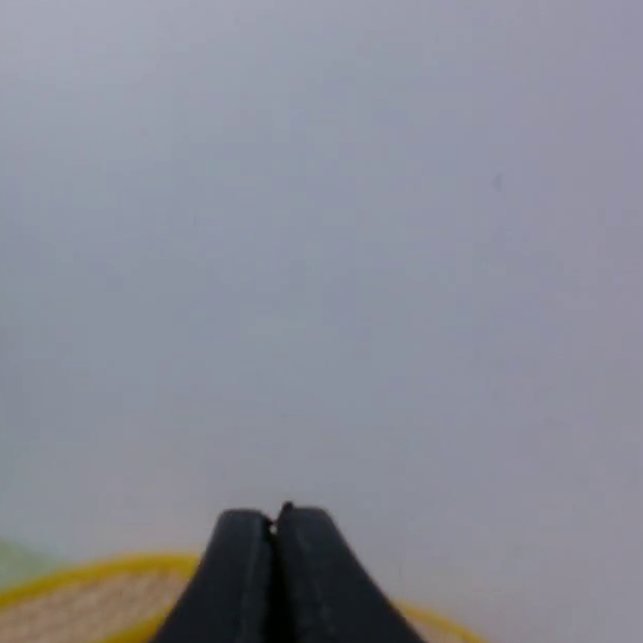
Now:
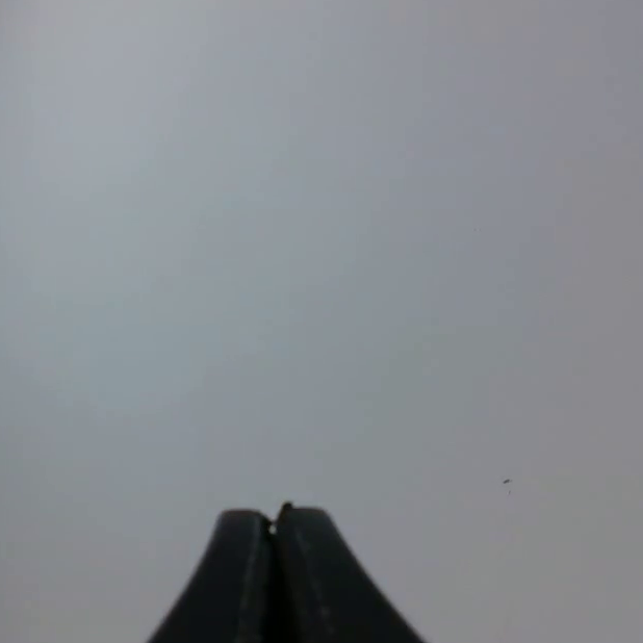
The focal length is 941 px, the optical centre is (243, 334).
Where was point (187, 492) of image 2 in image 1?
[160, 191]
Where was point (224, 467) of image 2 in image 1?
[199, 165]
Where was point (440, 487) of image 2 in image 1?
[432, 192]
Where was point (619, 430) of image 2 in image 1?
[635, 133]
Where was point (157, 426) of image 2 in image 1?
[126, 117]
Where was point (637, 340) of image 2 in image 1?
out of view
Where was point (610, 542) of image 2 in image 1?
[607, 253]
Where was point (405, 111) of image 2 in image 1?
out of view
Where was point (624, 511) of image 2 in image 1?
[627, 221]
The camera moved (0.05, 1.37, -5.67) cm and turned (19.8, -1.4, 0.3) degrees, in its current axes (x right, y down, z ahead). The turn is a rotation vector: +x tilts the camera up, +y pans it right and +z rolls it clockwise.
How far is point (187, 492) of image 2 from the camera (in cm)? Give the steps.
Same point in image 1: (160, 191)
Lens distortion: small
Corrected for the turn = (160, 191) rotated by (-19.8, 1.4, -0.3) degrees = (183, 520)
Parallax in y = 520 - 492 = 28 px
Pixels from centre = 520 - 334 = 186 px
Depth = (focal length · move down - pixels from centre · move ahead) / parallax = (941 · 1.37 - 186 · (-5.67)) / 28 = (1289.17 - (-1054.62)) / 28 = 2343.79 / 28 = 83.7 cm
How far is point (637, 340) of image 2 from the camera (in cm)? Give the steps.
Same point in image 1: out of view, so can't triangulate
Depth ≈ 61.0 cm
